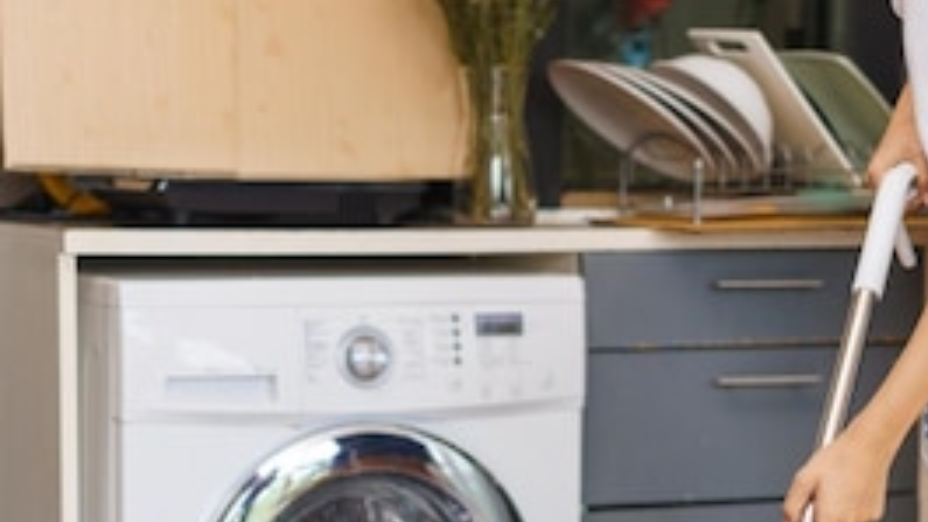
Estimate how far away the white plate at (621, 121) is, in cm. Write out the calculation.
Edge pixels: (553, 62), (707, 181)
Real size ≈ 24.2 cm
Apparent size = sqrt((707 - 553)^2 + (181 - 62)^2) = 195 px
Focal length ≈ 3180 px
Depth = focal length * real size / apparent size = 3180 * 24.2 / 195 = 394.6 cm
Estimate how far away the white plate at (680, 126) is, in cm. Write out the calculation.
Edge pixels: (630, 158), (740, 159)
Real size ≈ 13.5 cm
Apparent size = sqrt((740 - 630)^2 + (159 - 158)^2) = 110 px
Depth = focal length * real size / apparent size = 3180 * 13.5 / 110 = 390.3 cm
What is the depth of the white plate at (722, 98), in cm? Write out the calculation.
Edge pixels: (659, 60), (772, 161)
Real size ≈ 18.7 cm
Apparent size = sqrt((772 - 659)^2 + (161 - 60)^2) = 152 px
Depth = focal length * real size / apparent size = 3180 * 18.7 / 152 = 391.2 cm
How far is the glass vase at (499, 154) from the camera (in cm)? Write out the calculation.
Edge pixels: (498, 63), (501, 225)
Real size ≈ 19.0 cm
Apparent size = sqrt((501 - 498)^2 + (225 - 63)^2) = 162 px
Depth = focal length * real size / apparent size = 3180 * 19.0 / 162 = 373.0 cm
